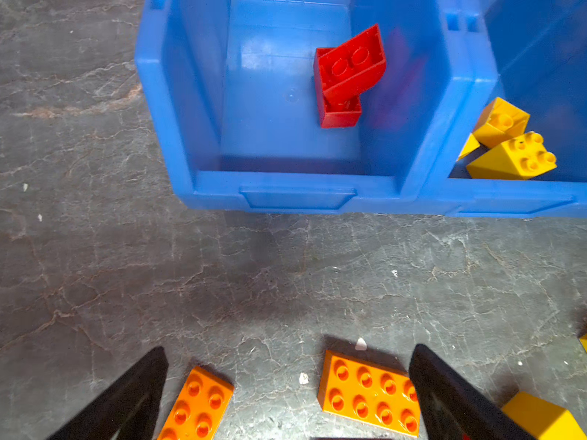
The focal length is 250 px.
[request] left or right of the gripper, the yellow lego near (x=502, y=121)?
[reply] Right
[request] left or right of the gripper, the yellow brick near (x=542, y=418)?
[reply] Right
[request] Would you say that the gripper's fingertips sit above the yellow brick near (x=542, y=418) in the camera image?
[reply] Yes
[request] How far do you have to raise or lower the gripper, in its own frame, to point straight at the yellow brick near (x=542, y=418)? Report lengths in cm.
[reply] 9.4 centimeters down
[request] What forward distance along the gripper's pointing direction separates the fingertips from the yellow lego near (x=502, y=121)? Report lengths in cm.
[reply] About 16.5 centimeters
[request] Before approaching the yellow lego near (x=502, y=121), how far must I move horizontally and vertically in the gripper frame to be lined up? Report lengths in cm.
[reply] 19.0 centimeters right / 6.1 centimeters up
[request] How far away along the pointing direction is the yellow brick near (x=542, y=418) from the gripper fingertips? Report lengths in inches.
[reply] About 1.0 inches
